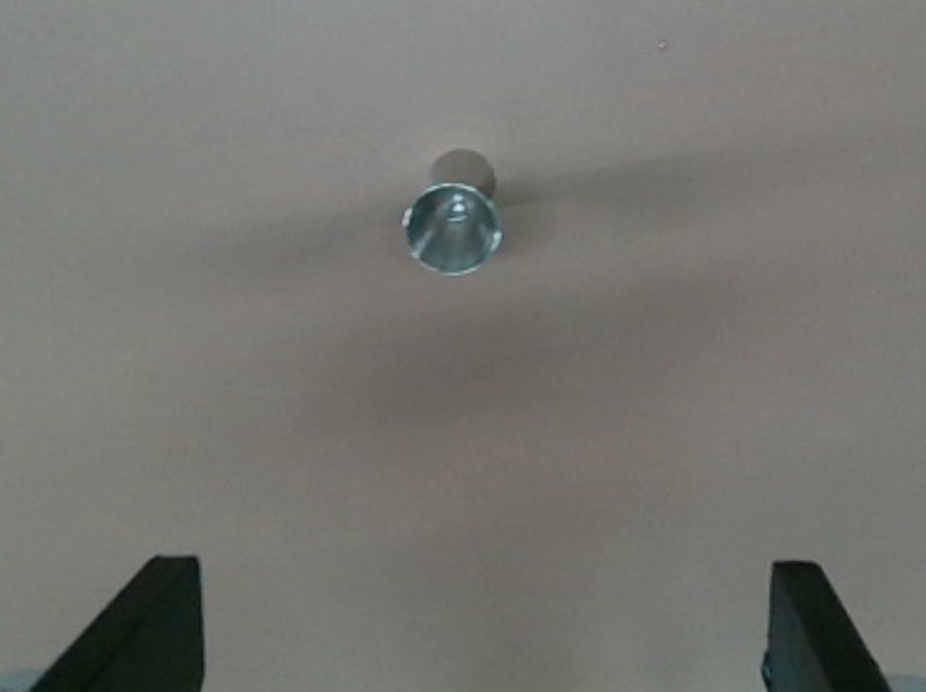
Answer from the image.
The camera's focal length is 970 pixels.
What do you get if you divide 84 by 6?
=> 84 divided by 6 is 14.
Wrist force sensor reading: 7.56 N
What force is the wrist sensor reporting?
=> The wrist sensor is reporting 7.56 N.
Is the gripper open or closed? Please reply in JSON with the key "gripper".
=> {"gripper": "open"}
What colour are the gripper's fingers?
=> The gripper's fingers are black.
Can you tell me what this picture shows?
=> A small, shiny metal object with a round, open, cup-like end is on a plain greyish-beige surface, with two dark gripper fingers at the bottom corners of the view.
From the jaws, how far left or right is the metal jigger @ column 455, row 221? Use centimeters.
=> left 4.0
